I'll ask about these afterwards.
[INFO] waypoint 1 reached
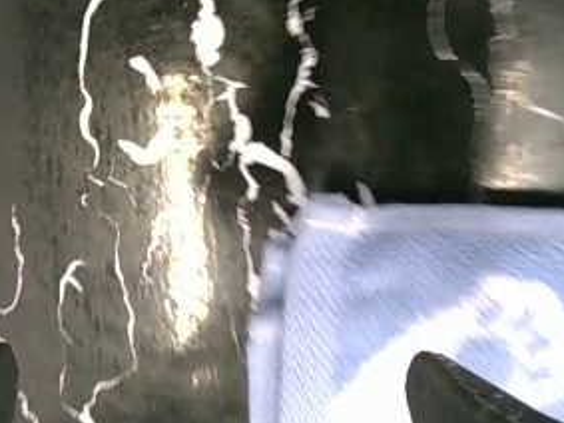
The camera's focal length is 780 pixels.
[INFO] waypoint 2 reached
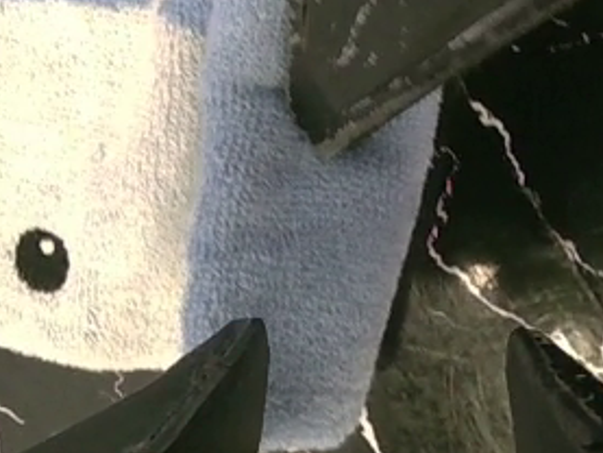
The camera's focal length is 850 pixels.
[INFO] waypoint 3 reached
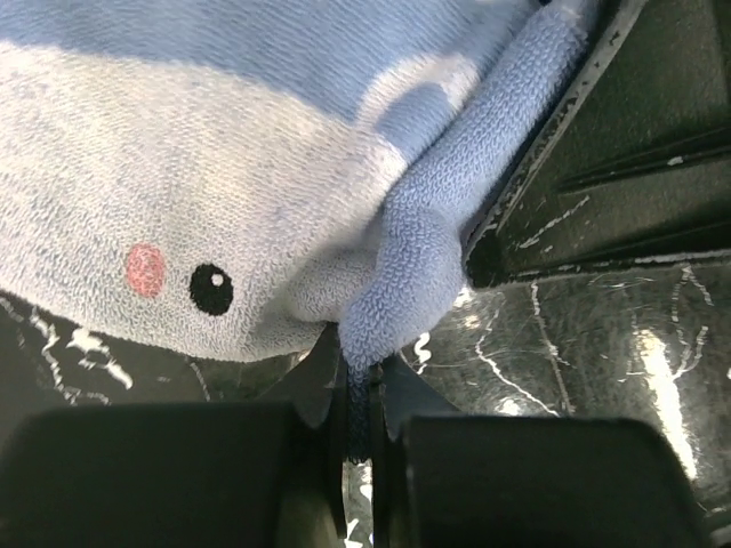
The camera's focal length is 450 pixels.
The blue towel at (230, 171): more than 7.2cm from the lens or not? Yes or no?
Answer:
yes
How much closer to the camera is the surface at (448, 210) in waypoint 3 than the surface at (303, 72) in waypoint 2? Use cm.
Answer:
3.6cm
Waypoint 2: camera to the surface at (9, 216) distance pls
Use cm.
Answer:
approximately 18.5cm
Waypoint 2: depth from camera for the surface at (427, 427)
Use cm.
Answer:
approximately 19.2cm
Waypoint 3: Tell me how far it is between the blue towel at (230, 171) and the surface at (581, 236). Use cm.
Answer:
approximately 9.3cm
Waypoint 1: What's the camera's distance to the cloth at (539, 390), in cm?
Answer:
approximately 20.4cm
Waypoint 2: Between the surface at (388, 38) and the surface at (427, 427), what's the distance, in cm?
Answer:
approximately 9.7cm
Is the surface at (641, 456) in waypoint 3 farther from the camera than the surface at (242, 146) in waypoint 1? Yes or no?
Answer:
no
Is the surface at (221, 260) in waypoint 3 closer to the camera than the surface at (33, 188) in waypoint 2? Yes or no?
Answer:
yes
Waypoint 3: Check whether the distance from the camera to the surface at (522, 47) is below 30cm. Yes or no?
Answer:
yes
